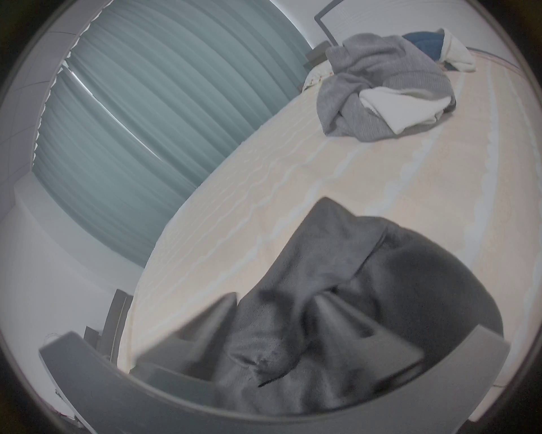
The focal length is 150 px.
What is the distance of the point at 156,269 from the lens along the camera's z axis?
0.495m

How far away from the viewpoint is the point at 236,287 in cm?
15.7

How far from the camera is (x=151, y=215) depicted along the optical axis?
1.340m

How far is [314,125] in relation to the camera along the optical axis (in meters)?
0.297

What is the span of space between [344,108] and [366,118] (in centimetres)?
5.3

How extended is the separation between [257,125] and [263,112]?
125 millimetres

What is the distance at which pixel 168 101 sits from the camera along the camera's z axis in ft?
2.733

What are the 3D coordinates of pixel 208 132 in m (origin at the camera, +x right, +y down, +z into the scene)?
(-0.527, -0.719, 1.074)

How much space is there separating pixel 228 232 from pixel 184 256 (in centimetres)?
18.0

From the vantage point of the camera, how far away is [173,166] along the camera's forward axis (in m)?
1.149

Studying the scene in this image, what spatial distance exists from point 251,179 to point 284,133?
0.193 meters

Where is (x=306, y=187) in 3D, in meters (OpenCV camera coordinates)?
(0.046, -0.039, 0.182)

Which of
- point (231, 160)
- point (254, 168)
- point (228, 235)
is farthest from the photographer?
point (231, 160)

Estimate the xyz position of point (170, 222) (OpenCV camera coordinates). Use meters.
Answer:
(-0.752, 0.038, 0.971)

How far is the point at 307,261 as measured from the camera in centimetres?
12.4

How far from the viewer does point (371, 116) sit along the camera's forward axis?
0.461 feet

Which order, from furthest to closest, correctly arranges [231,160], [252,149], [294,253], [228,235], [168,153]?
[168,153]
[231,160]
[252,149]
[228,235]
[294,253]

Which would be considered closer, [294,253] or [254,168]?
[294,253]

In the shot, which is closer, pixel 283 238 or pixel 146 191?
pixel 283 238

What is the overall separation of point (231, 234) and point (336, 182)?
0.573 feet

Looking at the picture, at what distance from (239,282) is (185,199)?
4.851ft

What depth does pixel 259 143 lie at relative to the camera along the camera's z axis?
21.01 inches
